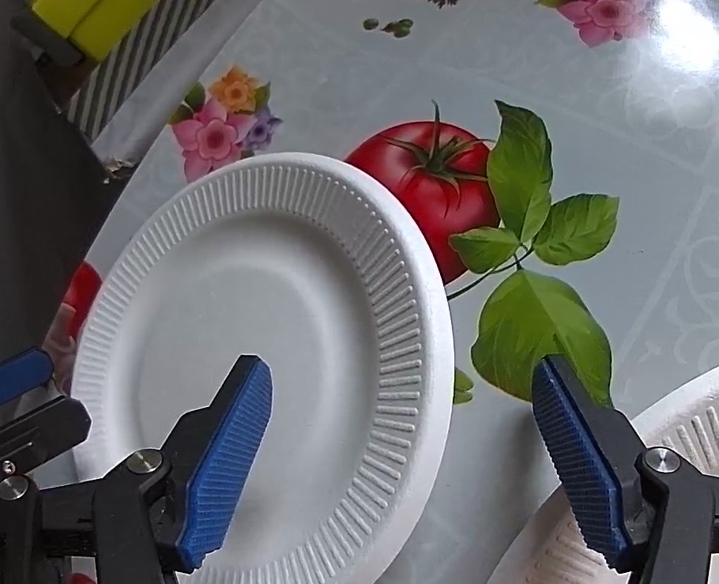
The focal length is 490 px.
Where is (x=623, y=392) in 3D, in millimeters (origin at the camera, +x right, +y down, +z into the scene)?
(70, 29, 114)

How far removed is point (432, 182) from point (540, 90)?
5.3cm

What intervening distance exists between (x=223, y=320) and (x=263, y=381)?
7.0cm

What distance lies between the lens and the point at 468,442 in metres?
0.13

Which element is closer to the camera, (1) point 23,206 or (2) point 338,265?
(2) point 338,265

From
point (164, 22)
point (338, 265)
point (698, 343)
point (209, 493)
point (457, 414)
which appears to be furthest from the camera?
point (164, 22)

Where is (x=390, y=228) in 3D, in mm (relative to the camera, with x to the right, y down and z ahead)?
(9, -19, 143)

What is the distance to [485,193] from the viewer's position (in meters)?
0.15

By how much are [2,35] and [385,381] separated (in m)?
0.95

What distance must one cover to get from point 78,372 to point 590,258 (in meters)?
0.21

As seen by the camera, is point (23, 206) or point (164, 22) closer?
point (164, 22)

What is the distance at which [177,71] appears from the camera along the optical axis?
0.29 m

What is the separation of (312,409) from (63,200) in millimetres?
977

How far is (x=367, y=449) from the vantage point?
13.3 centimetres

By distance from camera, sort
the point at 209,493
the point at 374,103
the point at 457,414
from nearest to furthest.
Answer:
the point at 209,493 < the point at 457,414 < the point at 374,103

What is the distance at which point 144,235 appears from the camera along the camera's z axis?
8.16 inches

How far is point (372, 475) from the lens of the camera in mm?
125

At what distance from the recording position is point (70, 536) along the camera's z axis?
6.8 centimetres

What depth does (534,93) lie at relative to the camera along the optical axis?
155mm

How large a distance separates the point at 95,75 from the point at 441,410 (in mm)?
317

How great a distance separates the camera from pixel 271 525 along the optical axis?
146mm

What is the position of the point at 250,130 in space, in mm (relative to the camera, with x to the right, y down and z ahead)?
(-51, -73, 211)

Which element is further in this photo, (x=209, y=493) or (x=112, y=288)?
(x=112, y=288)
